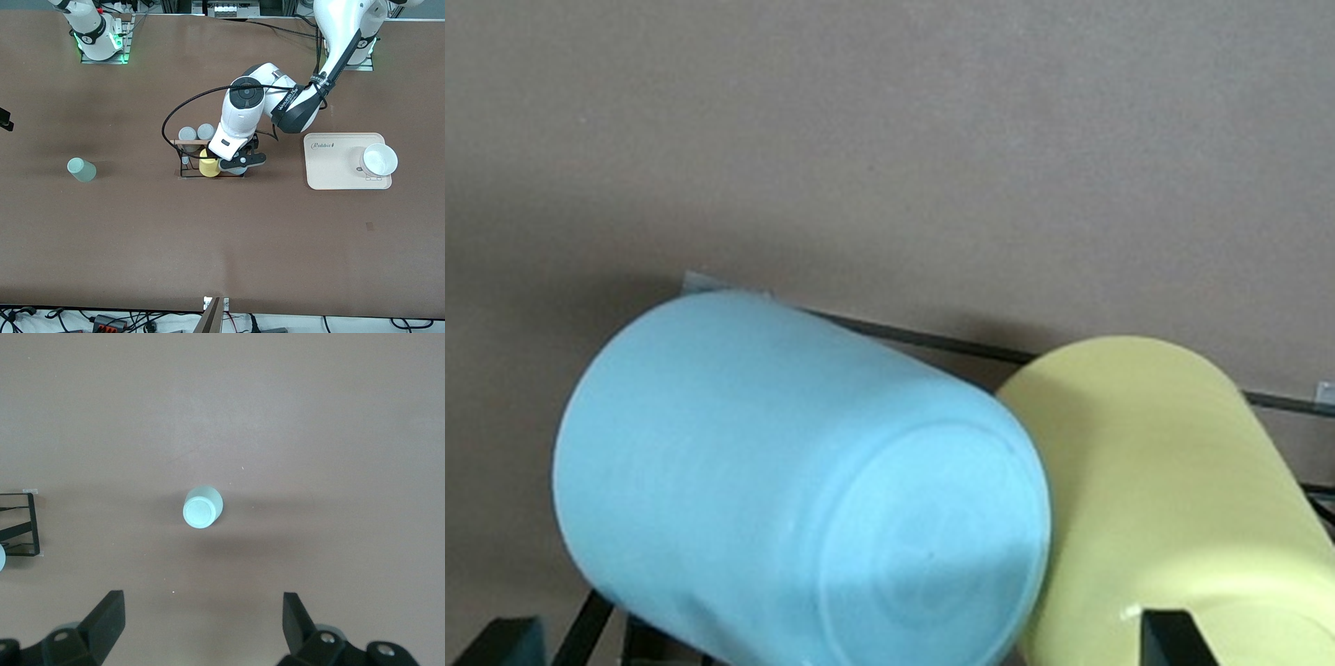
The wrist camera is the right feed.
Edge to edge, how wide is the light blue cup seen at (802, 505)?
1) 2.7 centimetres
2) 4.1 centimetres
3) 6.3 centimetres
3) 6.3 centimetres
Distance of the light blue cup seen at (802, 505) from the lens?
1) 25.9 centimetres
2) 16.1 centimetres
2) 16.1 centimetres
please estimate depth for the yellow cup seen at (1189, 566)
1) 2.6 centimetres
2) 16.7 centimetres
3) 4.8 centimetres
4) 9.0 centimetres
2) 16.7 centimetres
